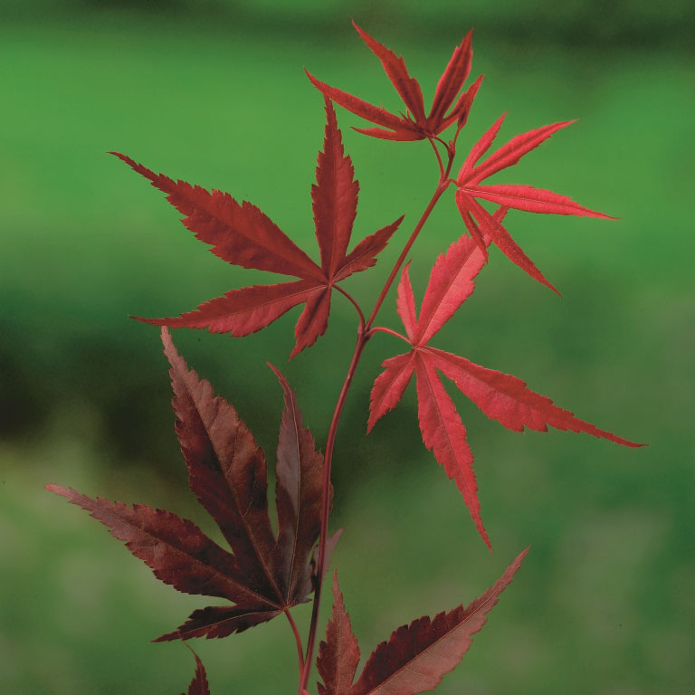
### Estimate, in the real 3D scene, the distance from the japanese maple branch located at x=344, y=391 to the branching stem located at x=296, y=640. [m]
0.061 m.

### Estimate the dark burgundy leaf located at x=232, y=510's real width, not how big it looks in the image. [m]
0.071 m.

